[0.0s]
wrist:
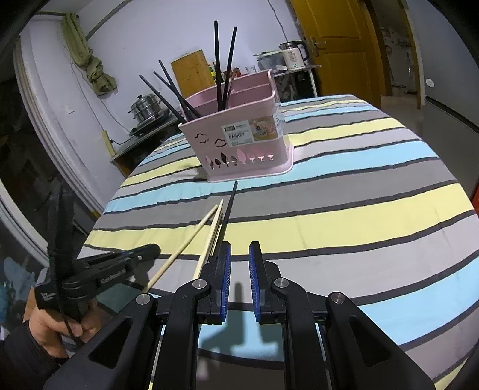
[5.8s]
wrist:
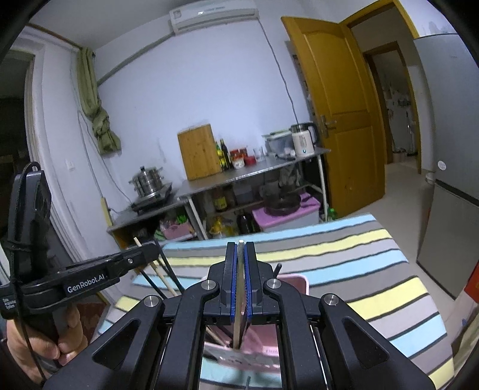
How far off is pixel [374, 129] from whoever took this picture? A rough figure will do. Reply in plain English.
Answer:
From the lens, pixel [374, 129] is about 1.35 meters away.
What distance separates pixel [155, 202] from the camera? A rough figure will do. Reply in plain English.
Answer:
Pixel [155, 202] lies at roughly 1.22 meters from the camera.
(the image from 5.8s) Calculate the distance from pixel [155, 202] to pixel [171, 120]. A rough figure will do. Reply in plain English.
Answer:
The distance separating pixel [155, 202] and pixel [171, 120] is roughly 0.76 meters.
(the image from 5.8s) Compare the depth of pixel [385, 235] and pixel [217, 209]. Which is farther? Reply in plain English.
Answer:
Of pixel [385, 235] and pixel [217, 209], the more remote from the camera is pixel [217, 209].
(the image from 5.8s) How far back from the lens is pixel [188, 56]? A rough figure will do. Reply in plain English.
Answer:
Pixel [188, 56] appears at a camera distance of 1.26 meters.
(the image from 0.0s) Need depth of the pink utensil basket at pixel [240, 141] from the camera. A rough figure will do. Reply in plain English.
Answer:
From the lens, the pink utensil basket at pixel [240, 141] is about 0.24 meters away.
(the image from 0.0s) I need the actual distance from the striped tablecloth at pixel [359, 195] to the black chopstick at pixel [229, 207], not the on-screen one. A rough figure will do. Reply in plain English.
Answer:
Measured in 3D, the distance from the striped tablecloth at pixel [359, 195] to the black chopstick at pixel [229, 207] is 0.17 meters.
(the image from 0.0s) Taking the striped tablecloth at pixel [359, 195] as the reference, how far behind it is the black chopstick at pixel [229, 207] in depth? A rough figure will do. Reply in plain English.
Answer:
The distance from the camera to the black chopstick at pixel [229, 207] exceeds that to the striped tablecloth at pixel [359, 195] by 0.07 meters.
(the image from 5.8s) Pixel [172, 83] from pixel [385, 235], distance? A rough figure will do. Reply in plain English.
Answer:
A string stretched from pixel [172, 83] to pixel [385, 235] would measure 1.80 meters.
